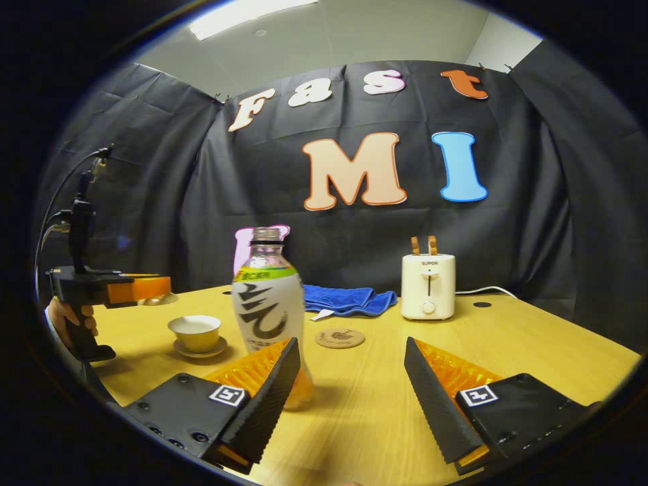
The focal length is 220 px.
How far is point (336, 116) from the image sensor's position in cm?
81.3

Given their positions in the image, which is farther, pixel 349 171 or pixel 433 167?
pixel 349 171

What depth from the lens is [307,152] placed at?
852 millimetres

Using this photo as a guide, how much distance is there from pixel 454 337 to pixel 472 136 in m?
0.77

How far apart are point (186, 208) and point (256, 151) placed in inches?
21.10

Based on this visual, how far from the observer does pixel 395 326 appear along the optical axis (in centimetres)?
43.6

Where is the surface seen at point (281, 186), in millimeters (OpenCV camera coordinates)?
(-189, -273, 895)

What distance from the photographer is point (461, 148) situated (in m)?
0.60

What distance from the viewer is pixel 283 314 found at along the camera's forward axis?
163mm

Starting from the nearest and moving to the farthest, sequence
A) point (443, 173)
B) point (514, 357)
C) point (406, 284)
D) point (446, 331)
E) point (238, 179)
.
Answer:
point (514, 357) → point (446, 331) → point (406, 284) → point (443, 173) → point (238, 179)

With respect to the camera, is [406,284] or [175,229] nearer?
[406,284]

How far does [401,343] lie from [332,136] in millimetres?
865

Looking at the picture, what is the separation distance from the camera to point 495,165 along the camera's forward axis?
54.0 cm

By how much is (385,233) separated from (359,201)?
0.16 meters

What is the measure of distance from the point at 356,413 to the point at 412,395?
0.237ft

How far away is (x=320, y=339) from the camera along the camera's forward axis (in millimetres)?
384

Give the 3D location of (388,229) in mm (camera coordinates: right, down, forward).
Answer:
(221, -55, 723)

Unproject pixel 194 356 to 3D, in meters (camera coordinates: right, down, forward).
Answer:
(-0.209, 0.191, 0.245)

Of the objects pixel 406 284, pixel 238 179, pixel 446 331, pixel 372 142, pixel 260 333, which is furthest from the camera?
pixel 238 179

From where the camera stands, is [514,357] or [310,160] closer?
[514,357]

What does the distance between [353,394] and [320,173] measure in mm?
815

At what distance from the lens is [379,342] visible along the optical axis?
14.17 inches

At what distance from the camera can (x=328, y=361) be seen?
301mm
